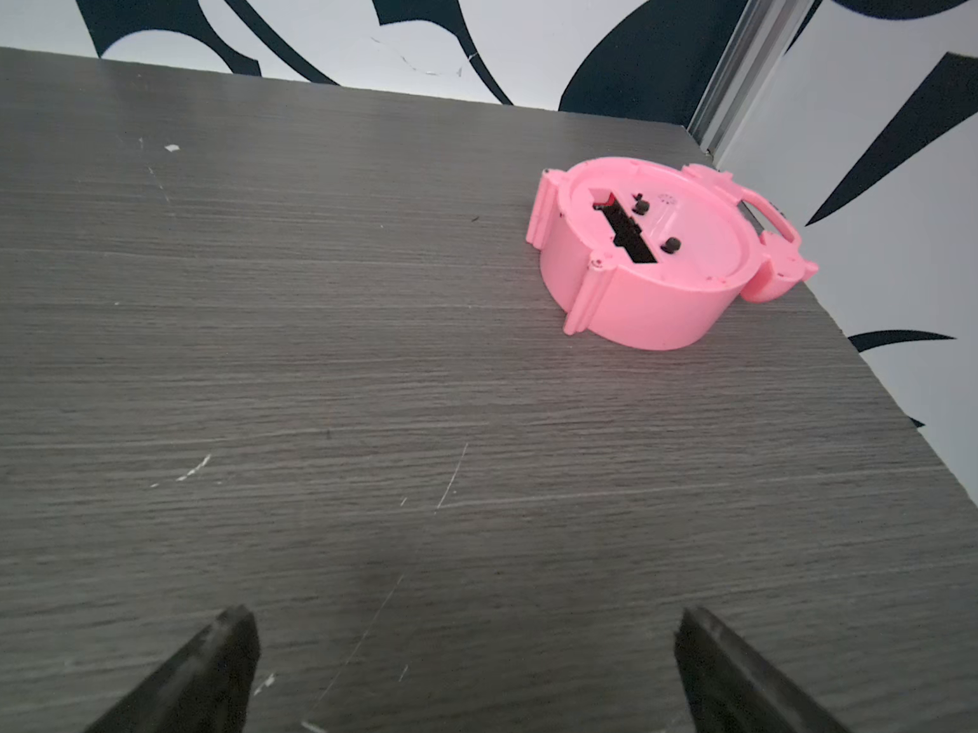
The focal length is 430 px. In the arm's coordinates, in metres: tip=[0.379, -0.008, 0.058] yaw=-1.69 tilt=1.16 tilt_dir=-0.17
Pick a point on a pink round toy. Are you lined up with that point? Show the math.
Pink round toy: at (650, 256)
Going straight down, the gripper lands at: (487, 666)
Error right in the image: about 0.074 m
Error up in the image: about 0.154 m
Image right, in the arm's axes = (cos(yaw), sin(yaw)) = (cos(-1.69), sin(-1.69)) = (-0.119, -0.993)
Image up, in the arm's axes = (-sin(yaw), cos(yaw)) = (0.993, -0.119)
Move = error right * image right + error up * image up = 0.074 * (-0.119, -0.993) + 0.154 * (0.993, -0.119) = (0.144, -0.092) m
New position = tip + move = (0.379, -0.008) + (0.144, -0.092) = (0.523, -0.100) m
Length of the move = sqrt(0.144^2 + (-0.092)^2) = 0.171 m
Lined up (within 0.02 m)? 0.171 >= 0.02, so no
